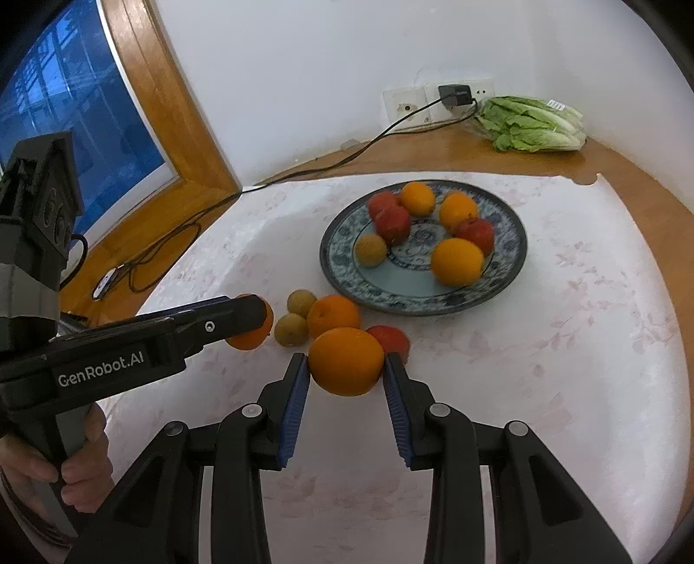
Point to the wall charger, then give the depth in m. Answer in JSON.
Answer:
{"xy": [454, 95], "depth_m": 0.359}

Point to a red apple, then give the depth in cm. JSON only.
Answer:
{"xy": [394, 340], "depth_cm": 14.7}

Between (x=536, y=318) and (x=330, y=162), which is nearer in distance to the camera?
(x=536, y=318)

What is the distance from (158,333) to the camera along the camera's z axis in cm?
7.1

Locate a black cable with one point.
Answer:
(303, 172)

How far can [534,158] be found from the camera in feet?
0.957

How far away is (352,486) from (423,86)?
609 millimetres

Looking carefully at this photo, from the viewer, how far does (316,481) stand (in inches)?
4.90

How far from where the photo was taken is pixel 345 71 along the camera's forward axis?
37.2cm

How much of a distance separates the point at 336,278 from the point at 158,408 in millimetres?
204

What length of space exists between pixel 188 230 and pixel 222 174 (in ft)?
0.420

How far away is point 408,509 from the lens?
10.2cm

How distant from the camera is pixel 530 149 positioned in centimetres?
29.6

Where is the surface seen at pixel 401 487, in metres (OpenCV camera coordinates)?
(0.028, 0.104, 0.112)

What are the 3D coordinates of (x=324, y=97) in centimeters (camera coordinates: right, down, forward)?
(-4.3, -36.3, 40.3)

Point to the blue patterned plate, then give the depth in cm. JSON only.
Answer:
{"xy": [512, 268], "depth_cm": 16.3}

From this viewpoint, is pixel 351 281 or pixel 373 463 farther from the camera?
pixel 351 281

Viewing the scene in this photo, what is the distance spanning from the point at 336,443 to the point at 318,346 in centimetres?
7.0

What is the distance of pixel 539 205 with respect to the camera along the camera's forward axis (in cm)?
21.5

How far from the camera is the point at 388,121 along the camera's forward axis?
45.2 cm

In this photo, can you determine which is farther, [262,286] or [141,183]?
[141,183]
